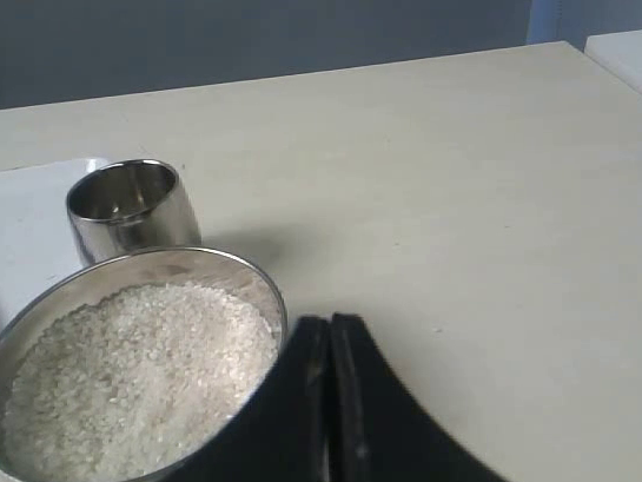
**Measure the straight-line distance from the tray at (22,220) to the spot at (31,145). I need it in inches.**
about 5.4 inches

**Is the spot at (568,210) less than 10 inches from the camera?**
no

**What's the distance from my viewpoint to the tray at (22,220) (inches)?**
about 18.3 inches

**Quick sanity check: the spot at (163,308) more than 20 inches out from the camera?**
no

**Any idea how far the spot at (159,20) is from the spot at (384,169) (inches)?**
about 17.7 inches

